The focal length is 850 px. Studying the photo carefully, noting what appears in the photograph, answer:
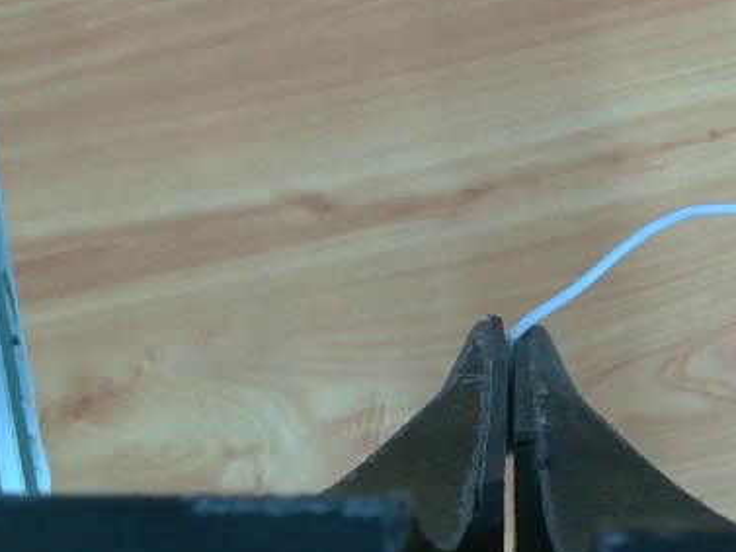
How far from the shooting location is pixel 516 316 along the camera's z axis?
304 mm

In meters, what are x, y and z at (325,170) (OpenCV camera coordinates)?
(-0.015, -0.039, 0.318)

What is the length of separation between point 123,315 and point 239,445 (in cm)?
6.3

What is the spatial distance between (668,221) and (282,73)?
0.505 feet

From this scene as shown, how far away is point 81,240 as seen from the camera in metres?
0.331

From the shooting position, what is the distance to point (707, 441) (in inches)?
11.41

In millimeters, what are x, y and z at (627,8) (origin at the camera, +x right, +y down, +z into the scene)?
(98, -101, 304)

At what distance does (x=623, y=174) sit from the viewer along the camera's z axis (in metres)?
0.300

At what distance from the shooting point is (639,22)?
30.3 cm

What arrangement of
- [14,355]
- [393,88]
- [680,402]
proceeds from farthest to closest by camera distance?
[14,355] > [393,88] > [680,402]

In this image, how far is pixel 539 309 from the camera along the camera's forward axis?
30.1 cm

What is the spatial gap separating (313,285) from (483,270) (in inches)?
2.44

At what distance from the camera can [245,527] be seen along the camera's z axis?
0.036 metres

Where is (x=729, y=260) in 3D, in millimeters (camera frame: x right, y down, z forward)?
(132, -5, 292)

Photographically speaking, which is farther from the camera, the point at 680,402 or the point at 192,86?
the point at 192,86

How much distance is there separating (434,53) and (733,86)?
0.371 ft

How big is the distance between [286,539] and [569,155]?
0.937 ft

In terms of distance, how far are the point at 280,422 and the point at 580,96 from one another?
0.162 meters

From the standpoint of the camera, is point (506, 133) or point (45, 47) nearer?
point (506, 133)

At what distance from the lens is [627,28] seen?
0.303m

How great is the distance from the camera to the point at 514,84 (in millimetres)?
309

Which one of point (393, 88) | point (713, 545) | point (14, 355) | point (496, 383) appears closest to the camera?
point (713, 545)

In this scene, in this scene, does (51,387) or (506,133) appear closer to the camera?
(506,133)
